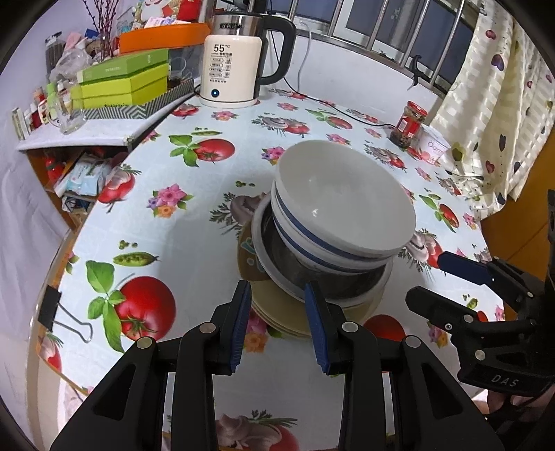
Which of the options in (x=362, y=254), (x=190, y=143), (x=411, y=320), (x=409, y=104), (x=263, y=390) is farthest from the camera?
(x=409, y=104)

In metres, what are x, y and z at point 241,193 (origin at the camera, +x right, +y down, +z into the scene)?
(-0.044, -0.051, 0.268)

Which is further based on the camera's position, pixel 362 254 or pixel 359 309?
pixel 359 309

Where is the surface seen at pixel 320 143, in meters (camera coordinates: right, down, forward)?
(0.037, -0.075, 0.165)

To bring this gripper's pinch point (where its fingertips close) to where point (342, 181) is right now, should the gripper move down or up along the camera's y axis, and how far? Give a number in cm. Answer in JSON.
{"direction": "up", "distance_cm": 7.6}

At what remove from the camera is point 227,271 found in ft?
0.68

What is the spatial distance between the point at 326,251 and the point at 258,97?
53.4 centimetres

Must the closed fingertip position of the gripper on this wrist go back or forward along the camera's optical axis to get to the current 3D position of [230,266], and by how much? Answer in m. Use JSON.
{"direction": "forward", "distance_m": 0.079}

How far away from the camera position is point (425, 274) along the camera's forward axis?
0.817 feet

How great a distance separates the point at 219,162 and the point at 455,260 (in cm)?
31.9

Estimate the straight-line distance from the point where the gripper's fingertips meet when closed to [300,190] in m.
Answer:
0.06

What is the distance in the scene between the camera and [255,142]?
343 mm

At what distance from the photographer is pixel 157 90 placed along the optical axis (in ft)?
1.25

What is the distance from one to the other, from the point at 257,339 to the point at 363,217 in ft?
0.44

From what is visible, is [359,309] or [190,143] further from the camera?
[190,143]

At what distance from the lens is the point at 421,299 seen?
0.11m

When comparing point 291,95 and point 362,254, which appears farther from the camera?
point 291,95

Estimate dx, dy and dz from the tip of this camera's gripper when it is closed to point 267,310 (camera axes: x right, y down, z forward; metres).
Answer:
(-0.006, 0.026, 0.030)

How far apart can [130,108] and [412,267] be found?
1.998 feet

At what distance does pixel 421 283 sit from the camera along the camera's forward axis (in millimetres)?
238

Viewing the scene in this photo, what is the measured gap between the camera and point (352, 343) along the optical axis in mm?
68

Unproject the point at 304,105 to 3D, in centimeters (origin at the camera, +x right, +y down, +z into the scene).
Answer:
(7.8, -35.1, 51.0)

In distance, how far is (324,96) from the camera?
648 millimetres

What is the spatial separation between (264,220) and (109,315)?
7.08 inches

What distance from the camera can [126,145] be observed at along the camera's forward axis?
1.055 feet

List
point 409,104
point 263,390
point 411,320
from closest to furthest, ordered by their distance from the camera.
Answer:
point 263,390 < point 411,320 < point 409,104

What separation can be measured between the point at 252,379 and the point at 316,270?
0.11 metres
